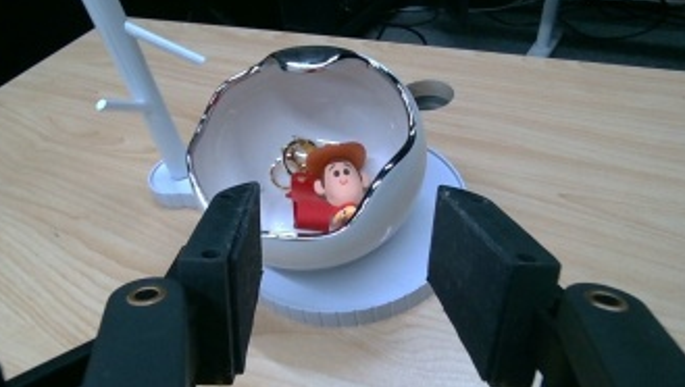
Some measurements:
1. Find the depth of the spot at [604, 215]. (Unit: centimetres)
29.9 centimetres.
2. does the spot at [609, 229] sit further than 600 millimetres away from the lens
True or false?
False.
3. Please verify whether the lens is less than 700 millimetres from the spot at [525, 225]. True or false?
True.
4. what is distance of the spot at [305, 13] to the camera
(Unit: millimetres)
1505 millimetres.
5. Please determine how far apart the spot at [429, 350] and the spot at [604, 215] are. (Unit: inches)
5.8 inches.
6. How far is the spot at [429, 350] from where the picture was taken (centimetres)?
24.8 centimetres.
